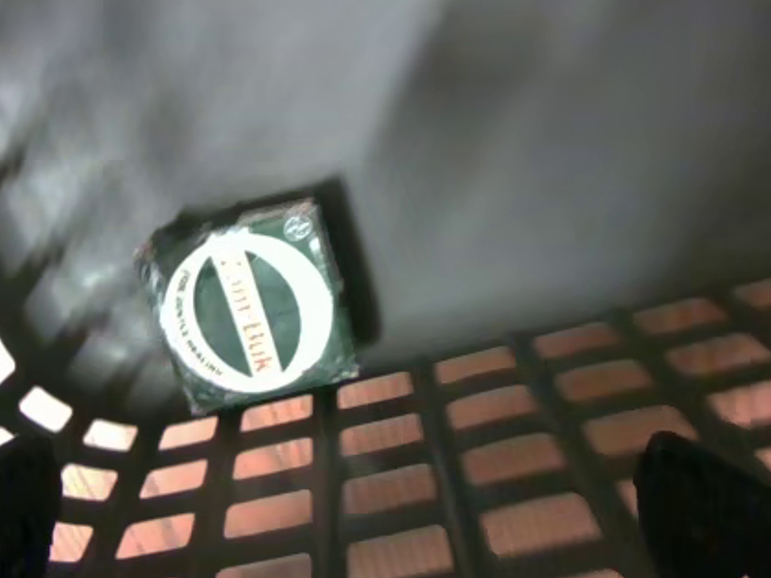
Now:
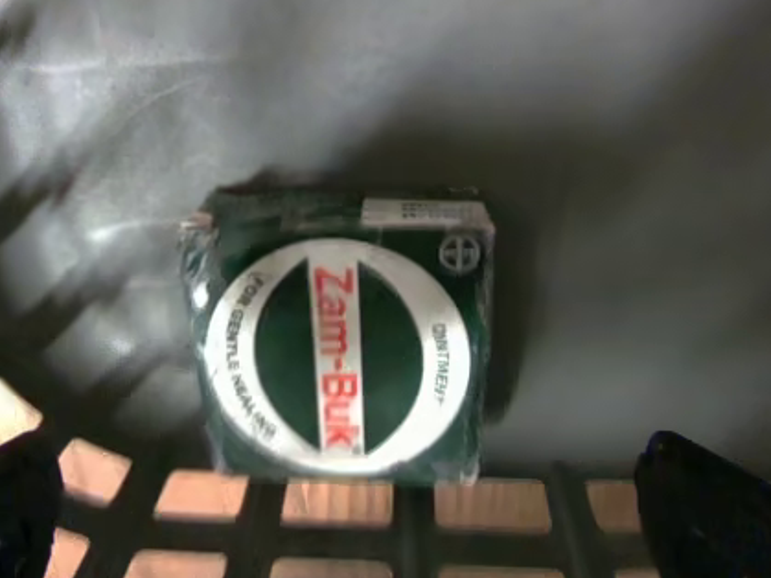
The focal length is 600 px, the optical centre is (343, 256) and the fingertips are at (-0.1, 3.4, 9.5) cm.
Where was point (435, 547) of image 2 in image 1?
[338, 418]
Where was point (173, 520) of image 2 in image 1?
[171, 449]
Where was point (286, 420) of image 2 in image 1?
[227, 363]
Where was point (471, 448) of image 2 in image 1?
[347, 351]
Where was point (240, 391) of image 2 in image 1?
[193, 350]
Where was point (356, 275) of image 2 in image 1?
[244, 257]
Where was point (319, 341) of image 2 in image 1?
[233, 305]
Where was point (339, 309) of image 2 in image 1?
[239, 281]
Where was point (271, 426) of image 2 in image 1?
[218, 369]
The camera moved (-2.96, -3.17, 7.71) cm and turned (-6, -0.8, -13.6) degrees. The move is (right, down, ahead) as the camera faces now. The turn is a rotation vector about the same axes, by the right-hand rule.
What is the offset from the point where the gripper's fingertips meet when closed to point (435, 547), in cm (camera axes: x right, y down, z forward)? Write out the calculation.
Match in image 1: (338, 418)
Lens distortion: small
With the camera's turn undone = (338, 418) rotated by (6, 0.8, 13.6) degrees = (317, 348)
Disparity in y = 348 - 547 = -199 px
Pixels from centre = 348 - 256 = 92 px
Depth = (focal length * move down - pixels from centre * move ahead) / disparity = (600 * (-3.17) - 92 * 7.71) / (-199) = (-1902 - 709.32) / (-199) = -2611.32 / (-199) = 13.1 cm
Right of the camera = (x - centre x) * depth / focal length = (435 - 343) * 13.1 / 600 = 2.0 cm
Down from the camera = (y - centre y) * depth / focal length = (547 - 256) * 13.1 / 600 = 6.4 cm
From the fingertips = (right, down, depth) - fingertips = (2.0, 6.4, 13.1) - (-0.1, 3.4, 9.5) = (2.1, 3.0, 3.6) cm
If I closed now, would that point be between the fingertips? no
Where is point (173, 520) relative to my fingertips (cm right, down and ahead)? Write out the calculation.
Match in image 1: (171, 449)
Lens distortion: small
With the camera's turn undone = (171, 449) rotated by (6, 0.8, 13.6) degrees = (152, 339)
Disparity in y = 339 - 520 = -181 px
Pixels from centre = 339 - 256 = 83 px
Depth = (focal length * move down - pixels from centre * move ahead) / disparity = (600 * (-3.17) - 83 * 7.71) / (-181) = (-1902 - 639.93) / (-181) = -2541.93 / (-181) = 14.0 cm
Right of the camera = (x - centre x) * depth / focal length = (173 - 343) * 14.0 / 600 = -4.0 cm
Down from the camera = (y - centre y) * depth / focal length = (520 - 256) * 14.0 / 600 = 6.2 cm
From the fingertips = (right, down, depth) - fingertips = (-4.0, 6.2, 14.0) - (-0.1, 3.4, 9.5) = (-3.9, 2.8, 4.5) cm
If I closed now, would that point be between the fingertips? no
